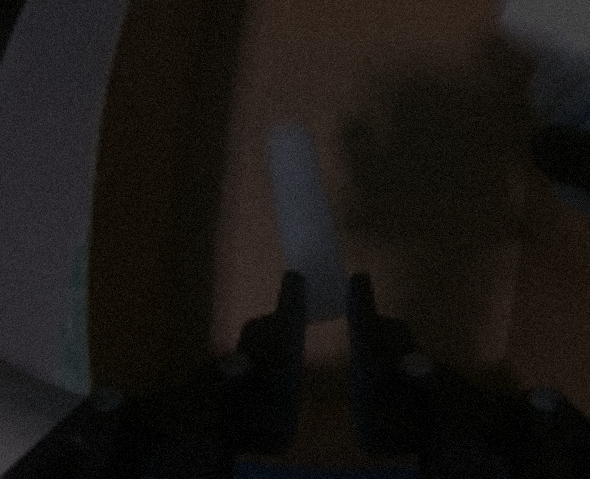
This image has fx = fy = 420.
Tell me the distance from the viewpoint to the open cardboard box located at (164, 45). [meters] 0.178 meters
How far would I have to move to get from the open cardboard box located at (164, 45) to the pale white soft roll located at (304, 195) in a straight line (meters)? 0.117 meters
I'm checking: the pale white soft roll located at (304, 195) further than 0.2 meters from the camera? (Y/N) N
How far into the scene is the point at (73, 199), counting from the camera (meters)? 0.246 meters
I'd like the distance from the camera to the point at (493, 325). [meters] 0.250 meters
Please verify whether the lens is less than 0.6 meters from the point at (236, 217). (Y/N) Y
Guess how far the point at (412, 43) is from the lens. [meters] 0.238 meters
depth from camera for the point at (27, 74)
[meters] 0.238 meters
